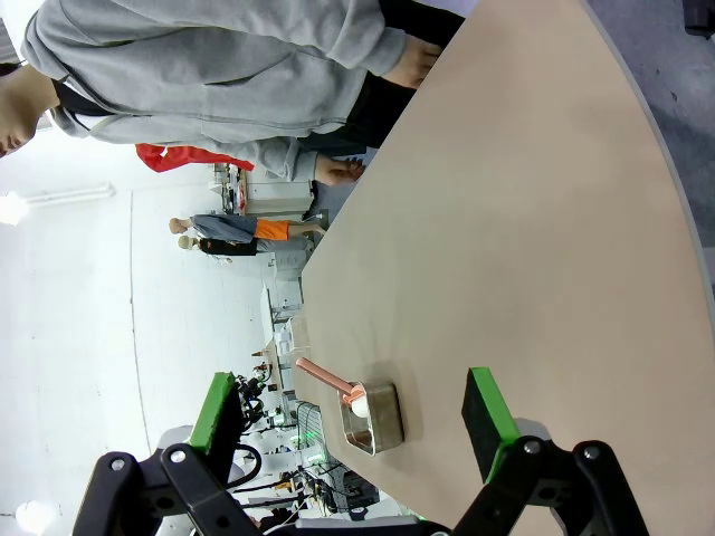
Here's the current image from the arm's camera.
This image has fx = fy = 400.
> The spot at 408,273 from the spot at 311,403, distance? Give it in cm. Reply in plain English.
About 199.2 cm apart.
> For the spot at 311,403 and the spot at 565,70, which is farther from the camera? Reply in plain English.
It would be the spot at 311,403.
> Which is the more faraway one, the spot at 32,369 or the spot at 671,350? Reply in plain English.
That's the spot at 32,369.
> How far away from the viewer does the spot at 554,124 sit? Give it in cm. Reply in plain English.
The depth is 28.6 cm.
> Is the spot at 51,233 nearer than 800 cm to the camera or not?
yes
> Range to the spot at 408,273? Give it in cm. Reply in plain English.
Around 57.1 cm.
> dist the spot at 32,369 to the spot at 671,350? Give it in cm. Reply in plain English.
The distance is about 605.9 cm.
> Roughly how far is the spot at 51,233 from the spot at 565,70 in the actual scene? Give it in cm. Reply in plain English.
It's about 627.9 cm.
